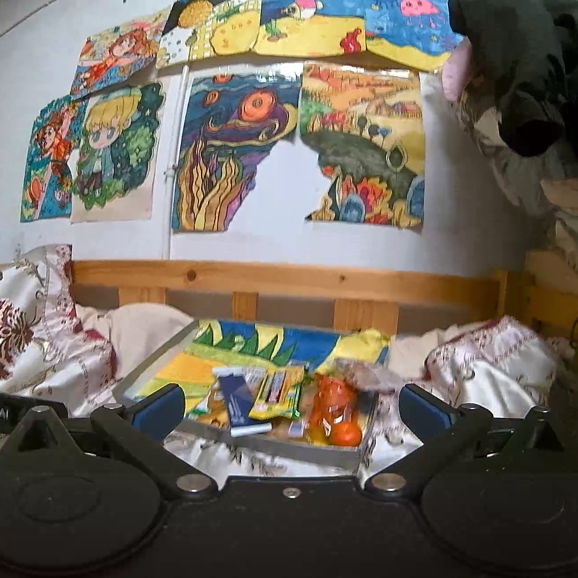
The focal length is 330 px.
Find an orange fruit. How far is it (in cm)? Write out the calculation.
Location: (345, 433)
Edge pixels: (330, 433), (362, 433)
Size in pixels = 362 - 330 = 32 px
True size ≈ 3.3 cm
Distance = focal length * true size / size in pixels = 330 * 3.3 / 32 = 34.0 cm
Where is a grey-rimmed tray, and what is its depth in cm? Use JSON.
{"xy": [155, 359], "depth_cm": 51.9}
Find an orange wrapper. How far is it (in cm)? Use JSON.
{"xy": [333, 398], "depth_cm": 38.6}
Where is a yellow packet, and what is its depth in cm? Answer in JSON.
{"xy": [277, 393], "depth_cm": 39.2}
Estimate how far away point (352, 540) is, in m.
0.042
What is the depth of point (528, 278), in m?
0.524
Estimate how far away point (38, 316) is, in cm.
49.6
